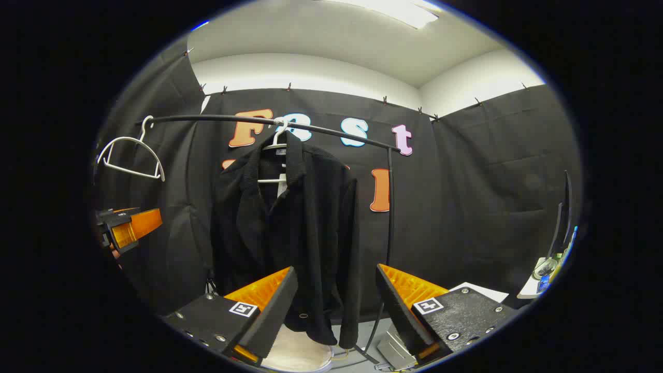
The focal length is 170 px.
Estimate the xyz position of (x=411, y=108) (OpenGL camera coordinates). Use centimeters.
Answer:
(78.3, 92.8, -131.6)

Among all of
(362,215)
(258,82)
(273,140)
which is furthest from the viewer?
(258,82)

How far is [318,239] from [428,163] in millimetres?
1280

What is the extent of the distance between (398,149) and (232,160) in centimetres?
95.8

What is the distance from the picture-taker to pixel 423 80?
173.0cm

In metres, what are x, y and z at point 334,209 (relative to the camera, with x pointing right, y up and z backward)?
(0.005, -0.042, -0.328)

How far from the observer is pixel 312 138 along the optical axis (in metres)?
1.06

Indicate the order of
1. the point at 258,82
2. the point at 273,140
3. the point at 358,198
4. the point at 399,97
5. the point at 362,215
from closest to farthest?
the point at 358,198
the point at 273,140
the point at 362,215
the point at 258,82
the point at 399,97

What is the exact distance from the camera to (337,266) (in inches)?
13.07

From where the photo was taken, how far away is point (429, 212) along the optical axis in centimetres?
115.6

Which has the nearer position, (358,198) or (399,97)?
(358,198)

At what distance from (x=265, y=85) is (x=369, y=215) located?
5.778 ft

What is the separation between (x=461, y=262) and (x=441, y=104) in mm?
2152

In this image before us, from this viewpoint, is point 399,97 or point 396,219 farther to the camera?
point 399,97

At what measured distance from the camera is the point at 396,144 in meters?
1.18

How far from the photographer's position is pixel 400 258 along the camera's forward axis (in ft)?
3.46

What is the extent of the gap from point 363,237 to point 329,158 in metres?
0.81

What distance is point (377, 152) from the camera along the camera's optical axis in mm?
1125

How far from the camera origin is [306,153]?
34.9 centimetres

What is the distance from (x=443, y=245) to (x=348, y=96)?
5.293 ft

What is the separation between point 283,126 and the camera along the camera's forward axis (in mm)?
419

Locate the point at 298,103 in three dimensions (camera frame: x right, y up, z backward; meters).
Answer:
(-0.256, 0.733, -1.061)

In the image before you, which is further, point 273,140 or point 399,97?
point 399,97
